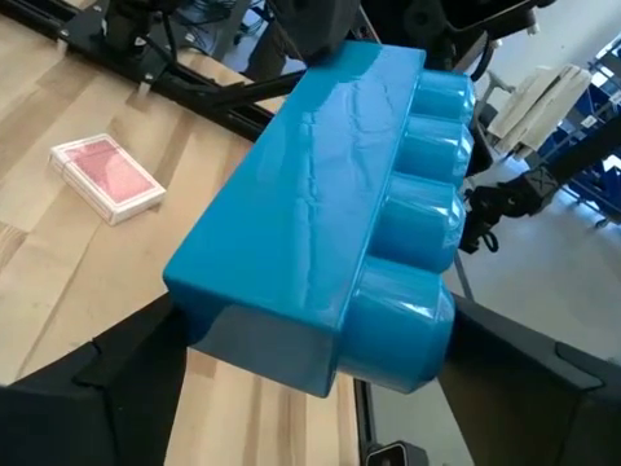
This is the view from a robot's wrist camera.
In this photo, of the surface at (498,276) and the surface at (136,338), the more distant one is the surface at (498,276).
Going straight from the surface at (498,276) to the surface at (581,289) covers 1.14 m.
From where the picture was taken, the surface at (544,286) is about 3.06 m away.
With the surface at (212,149) set to zero depth, the surface at (581,289) sits at 2.90 m.
The z-distance from the camera to the surface at (575,272) is 3.63 m.
The distance separating the surface at (136,338) and the surface at (575,272) is roughly 4.20 m.
The range from the camera to the surface at (505,194) is 0.68 m.
The vector from the surface at (505,194) to the surface at (212,149) has a length of 0.46 m.
